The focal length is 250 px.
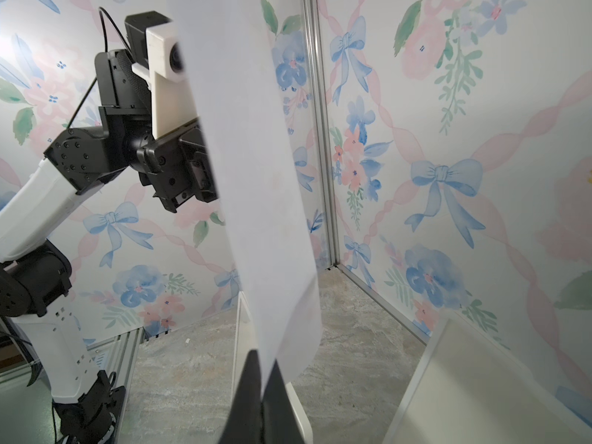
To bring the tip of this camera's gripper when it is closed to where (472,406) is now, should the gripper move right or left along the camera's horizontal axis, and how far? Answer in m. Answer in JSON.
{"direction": "right", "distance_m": 0.203}

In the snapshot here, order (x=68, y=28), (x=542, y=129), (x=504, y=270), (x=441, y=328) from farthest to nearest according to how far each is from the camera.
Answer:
(x=68, y=28)
(x=504, y=270)
(x=542, y=129)
(x=441, y=328)

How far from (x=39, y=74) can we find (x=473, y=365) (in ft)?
3.129

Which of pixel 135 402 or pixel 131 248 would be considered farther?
pixel 131 248

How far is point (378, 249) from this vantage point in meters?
0.757

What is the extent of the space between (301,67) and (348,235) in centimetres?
52.4

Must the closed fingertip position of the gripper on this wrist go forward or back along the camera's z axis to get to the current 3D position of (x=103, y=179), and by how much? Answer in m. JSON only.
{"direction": "forward", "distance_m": 0.191}

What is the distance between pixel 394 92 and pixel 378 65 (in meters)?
0.075

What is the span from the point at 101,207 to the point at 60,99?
0.850 ft

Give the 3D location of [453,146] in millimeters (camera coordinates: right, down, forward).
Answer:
(284, -129, 488)

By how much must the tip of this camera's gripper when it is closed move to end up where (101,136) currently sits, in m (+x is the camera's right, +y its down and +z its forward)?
(-0.204, -0.138, 0.157)

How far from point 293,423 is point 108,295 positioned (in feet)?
2.912

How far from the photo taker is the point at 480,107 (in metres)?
0.435

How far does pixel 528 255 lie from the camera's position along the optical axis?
43.2 centimetres

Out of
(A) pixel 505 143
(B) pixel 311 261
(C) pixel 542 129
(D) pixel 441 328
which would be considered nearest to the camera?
(B) pixel 311 261

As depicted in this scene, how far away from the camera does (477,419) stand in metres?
0.292

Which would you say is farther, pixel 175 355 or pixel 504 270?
pixel 175 355

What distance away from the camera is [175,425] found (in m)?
0.509

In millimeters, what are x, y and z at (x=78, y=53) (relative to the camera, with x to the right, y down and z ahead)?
(-517, -377, 537)

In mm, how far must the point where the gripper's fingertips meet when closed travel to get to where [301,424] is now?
175

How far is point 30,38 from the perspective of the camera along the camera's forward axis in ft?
1.631

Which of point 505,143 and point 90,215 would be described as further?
point 90,215

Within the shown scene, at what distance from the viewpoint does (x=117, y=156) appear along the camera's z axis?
265mm

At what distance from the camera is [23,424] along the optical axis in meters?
0.546

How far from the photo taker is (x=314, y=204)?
916 mm

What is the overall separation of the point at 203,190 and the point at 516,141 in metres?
0.457

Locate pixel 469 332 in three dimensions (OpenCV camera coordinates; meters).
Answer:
(0.194, 0.117, 0.305)
